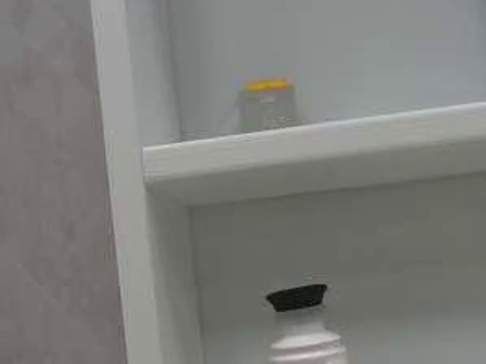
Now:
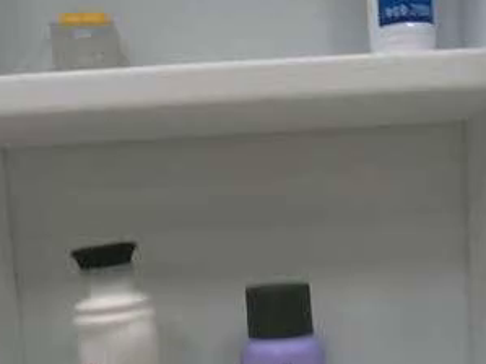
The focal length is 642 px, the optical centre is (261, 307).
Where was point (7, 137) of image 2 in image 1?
[198, 195]
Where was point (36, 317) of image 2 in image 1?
[218, 363]
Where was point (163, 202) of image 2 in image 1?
[335, 250]
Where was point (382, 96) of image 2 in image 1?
out of view
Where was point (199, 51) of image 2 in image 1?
[365, 107]
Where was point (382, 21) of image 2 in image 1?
out of view
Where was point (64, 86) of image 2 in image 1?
[263, 143]
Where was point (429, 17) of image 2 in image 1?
out of view
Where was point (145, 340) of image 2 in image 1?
out of view
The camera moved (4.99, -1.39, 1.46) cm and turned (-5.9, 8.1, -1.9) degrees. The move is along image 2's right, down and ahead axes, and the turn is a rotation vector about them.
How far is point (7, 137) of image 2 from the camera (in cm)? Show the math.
Match in image 1: (198, 195)
Lens distortion: small
Without the rotation = (198, 195) rotated by (5.9, -8.1, 1.9) degrees = (107, 118)
Disparity in x = 107 - 7 = 100 px
Pixels from centre = 107 - 261 = -154 px
Depth = (focal length * move right - pixels from centre * move ahead) / disparity = (642 * 4.99 - (-154) * 1.46) / 100 = (3203.58 - (-224.84)) / 100 = 3428.42 / 100 = 34.3 cm
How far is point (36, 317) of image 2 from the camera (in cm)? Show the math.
Match in image 1: (218, 363)
Lens distortion: small
Without the rotation = (218, 363) rotated by (5.9, -8.1, 1.9) degrees = (125, 294)
Disparity in x = 125 - 36 = 89 px
Pixels from centre = 125 - 261 = -136 px
Depth = (focal length * move right - pixels from centre * move ahead) / disparity = (642 * 4.99 - (-136) * 1.46) / 89 = (3203.58 - (-198.56)) / 89 = 3402.14 / 89 = 38.2 cm
